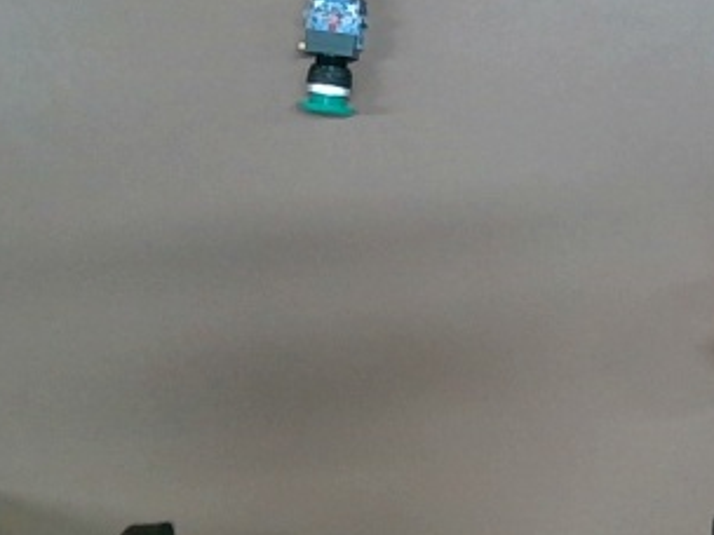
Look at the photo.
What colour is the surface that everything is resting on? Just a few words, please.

Plain greyish brown

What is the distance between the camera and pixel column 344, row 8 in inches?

23.0 in

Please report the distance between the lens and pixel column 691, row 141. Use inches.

22.9 in

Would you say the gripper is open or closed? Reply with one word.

Open

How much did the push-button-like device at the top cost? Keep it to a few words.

Can't tell from the photo

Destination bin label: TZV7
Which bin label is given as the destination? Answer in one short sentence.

The destination bin label is TZV7.

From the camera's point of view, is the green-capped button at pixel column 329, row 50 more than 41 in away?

Nope

